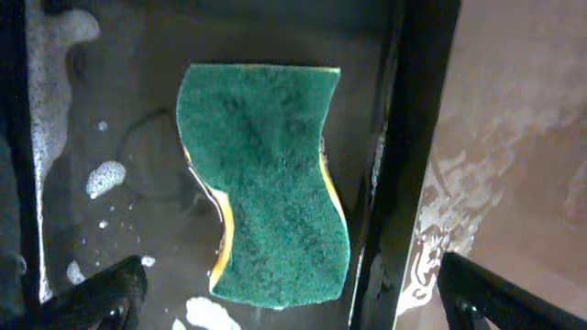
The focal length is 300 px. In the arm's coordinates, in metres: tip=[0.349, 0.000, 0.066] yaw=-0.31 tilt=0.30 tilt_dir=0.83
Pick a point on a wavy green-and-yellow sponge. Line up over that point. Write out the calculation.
Wavy green-and-yellow sponge: at (266, 183)
Spot straight below the gripper: (280, 221)
Gap right in the image: about -0.006 m
Gap up in the image: about 0.019 m
Image right, in the arm's axes = (cos(yaw), sin(yaw)) = (cos(-0.31), sin(-0.31)) = (0.952, -0.305)
Image up, in the arm's axes = (-sin(yaw), cos(yaw)) = (0.305, 0.952)
Move = gap right * image right + gap up * image up = -0.006 * (0.952, -0.305) + 0.019 * (0.305, 0.952) = (0.000, 0.020) m
Goal = tip + move = (0.349, 0.000) + (0.000, 0.020) = (0.349, 0.020) m
Distance to move = sqrt(0.000^2 + 0.020^2) = 0.02000 m
Already lined up (within 0.02 m)? 0.02000 >= 0.02, so no
